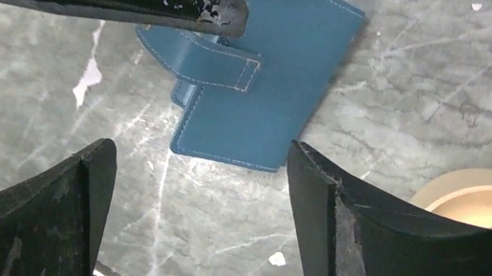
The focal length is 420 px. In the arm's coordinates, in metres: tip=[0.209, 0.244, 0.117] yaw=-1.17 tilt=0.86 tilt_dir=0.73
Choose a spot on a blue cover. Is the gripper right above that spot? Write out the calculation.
Blue cover: at (249, 89)
Going straight down, the gripper lands at: (259, 125)
Error right in the image: about -0.003 m
Error up in the image: about 0.020 m
Image right, in the arm's axes = (cos(yaw), sin(yaw)) = (cos(-1.17), sin(-1.17)) = (0.390, -0.921)
Image up, in the arm's axes = (-sin(yaw), cos(yaw)) = (0.921, 0.390)
Move = error right * image right + error up * image up = -0.003 * (0.390, -0.921) + 0.020 * (0.921, 0.390) = (0.017, 0.011) m
New position = tip + move = (0.209, 0.244) + (0.017, 0.011) = (0.226, 0.255) m
Distance to move = sqrt(0.017^2 + 0.011^2) = 0.02025 m
Lined up (within 0.02 m)? 0.02025 >= 0.02, so no
